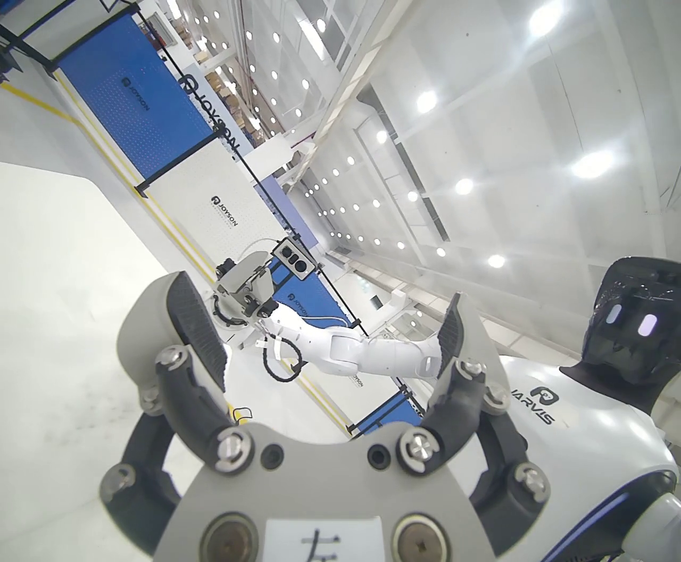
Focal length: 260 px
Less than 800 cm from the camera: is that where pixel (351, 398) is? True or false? true
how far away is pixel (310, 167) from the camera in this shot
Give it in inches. 355.5 in
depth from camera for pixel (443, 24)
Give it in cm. 449.9 cm
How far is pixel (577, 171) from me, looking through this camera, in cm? 456.5 cm
